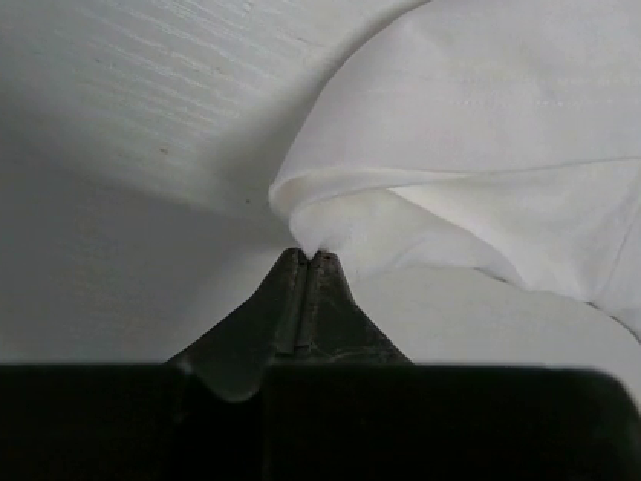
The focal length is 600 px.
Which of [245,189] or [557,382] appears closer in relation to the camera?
[557,382]

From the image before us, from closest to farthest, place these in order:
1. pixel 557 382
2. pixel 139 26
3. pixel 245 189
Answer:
1. pixel 557 382
2. pixel 139 26
3. pixel 245 189

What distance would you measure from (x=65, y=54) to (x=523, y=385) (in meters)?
0.13

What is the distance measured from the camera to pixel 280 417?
0.04 metres

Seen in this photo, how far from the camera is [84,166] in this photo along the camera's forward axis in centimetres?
14.9

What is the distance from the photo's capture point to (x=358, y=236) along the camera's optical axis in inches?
7.09

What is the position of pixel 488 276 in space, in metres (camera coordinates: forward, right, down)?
(0.213, 0.060, 0.013)

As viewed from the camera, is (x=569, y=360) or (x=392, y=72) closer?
(x=392, y=72)

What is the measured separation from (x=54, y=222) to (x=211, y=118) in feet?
0.16

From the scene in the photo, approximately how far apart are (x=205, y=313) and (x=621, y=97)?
140 mm

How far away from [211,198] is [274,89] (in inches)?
1.35

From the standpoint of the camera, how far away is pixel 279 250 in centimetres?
18.0

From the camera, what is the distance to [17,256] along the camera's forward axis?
0.511 ft

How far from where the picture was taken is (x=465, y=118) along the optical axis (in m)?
0.17

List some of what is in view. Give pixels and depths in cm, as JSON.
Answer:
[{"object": "white cloth", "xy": [543, 115], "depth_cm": 17.1}]

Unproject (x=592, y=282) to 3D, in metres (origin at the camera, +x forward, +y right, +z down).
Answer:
(0.226, 0.103, 0.016)

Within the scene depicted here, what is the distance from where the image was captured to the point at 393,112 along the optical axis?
15.8cm

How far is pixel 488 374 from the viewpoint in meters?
0.04
